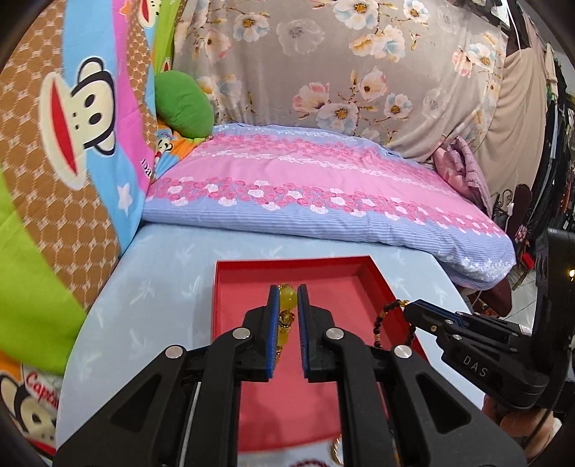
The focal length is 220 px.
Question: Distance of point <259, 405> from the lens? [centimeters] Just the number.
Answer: 18.9

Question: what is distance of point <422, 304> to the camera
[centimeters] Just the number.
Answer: 16.4

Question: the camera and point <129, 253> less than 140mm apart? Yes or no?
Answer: No.

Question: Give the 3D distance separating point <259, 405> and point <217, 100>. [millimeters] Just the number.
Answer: 1146

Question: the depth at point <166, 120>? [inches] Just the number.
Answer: 24.8

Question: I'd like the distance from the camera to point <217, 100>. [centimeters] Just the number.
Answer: 90.2

